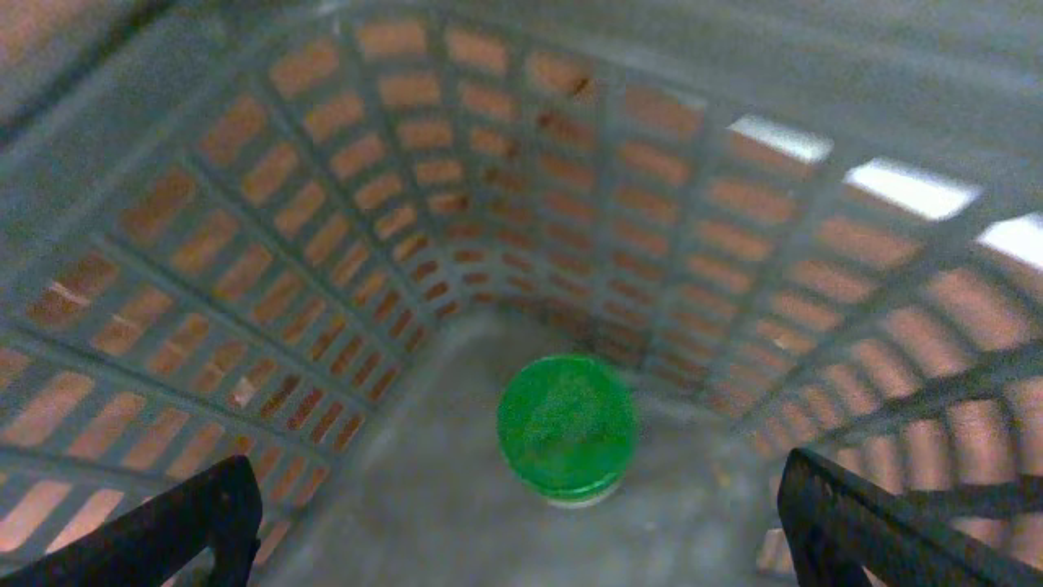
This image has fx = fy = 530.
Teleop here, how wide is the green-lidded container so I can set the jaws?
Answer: around 66 mm
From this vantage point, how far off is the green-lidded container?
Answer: around 254 mm
